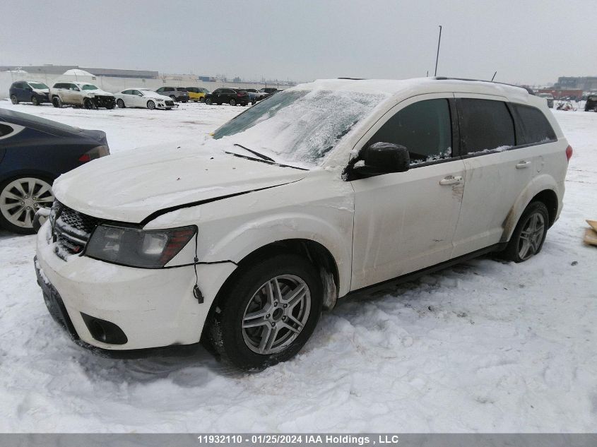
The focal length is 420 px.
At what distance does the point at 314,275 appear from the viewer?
2736 mm

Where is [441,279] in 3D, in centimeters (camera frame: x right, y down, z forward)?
(137, 54, 406)

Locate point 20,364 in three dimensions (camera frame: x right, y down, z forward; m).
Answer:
(-1.71, 0.87, 2.61)

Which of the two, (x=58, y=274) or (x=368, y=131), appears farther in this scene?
(x=368, y=131)

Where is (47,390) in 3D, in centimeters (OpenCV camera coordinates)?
(-142, 95, 240)

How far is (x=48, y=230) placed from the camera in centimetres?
282

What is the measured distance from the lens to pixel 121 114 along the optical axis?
21.9 m

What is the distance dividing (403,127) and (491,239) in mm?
1584

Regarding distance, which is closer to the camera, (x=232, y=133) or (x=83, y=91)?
(x=232, y=133)

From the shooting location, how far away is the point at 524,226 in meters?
4.30

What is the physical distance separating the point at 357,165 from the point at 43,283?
206 centimetres

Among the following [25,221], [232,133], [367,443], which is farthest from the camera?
[25,221]

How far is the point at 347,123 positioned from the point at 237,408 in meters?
1.95

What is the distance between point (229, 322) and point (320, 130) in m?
1.45

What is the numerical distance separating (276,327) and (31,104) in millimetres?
31556

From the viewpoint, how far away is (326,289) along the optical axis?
2.92m

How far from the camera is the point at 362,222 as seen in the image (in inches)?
112

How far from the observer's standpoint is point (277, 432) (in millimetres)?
2207

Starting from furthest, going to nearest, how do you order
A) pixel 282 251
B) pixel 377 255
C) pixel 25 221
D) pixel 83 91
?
1. pixel 83 91
2. pixel 25 221
3. pixel 377 255
4. pixel 282 251

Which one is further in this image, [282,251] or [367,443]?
[282,251]

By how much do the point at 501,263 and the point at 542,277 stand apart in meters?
0.41

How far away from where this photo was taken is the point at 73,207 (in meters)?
2.45

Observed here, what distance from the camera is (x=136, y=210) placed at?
87.6 inches
